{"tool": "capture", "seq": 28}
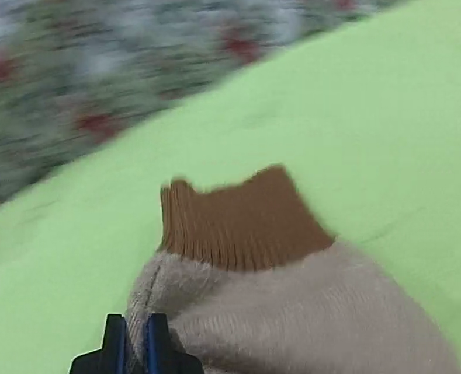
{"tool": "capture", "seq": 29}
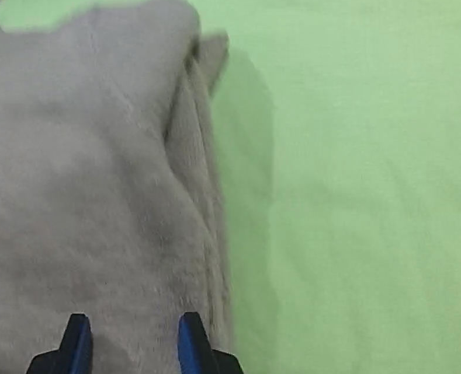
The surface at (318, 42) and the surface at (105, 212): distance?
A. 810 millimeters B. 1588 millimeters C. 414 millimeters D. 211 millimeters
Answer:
D. 211 millimeters
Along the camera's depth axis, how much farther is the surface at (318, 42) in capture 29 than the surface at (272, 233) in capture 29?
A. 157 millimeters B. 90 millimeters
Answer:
B. 90 millimeters
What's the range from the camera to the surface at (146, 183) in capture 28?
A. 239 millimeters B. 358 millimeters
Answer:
A. 239 millimeters
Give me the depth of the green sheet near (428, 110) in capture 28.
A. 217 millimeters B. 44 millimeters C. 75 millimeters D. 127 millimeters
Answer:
A. 217 millimeters
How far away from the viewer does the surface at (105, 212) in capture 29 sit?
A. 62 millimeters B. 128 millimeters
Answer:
B. 128 millimeters
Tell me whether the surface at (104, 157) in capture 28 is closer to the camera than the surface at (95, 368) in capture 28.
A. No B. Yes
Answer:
A. No
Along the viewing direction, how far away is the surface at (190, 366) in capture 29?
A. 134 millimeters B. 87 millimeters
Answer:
B. 87 millimeters
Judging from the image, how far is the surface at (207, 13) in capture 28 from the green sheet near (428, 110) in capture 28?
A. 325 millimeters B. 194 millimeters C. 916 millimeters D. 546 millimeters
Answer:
B. 194 millimeters
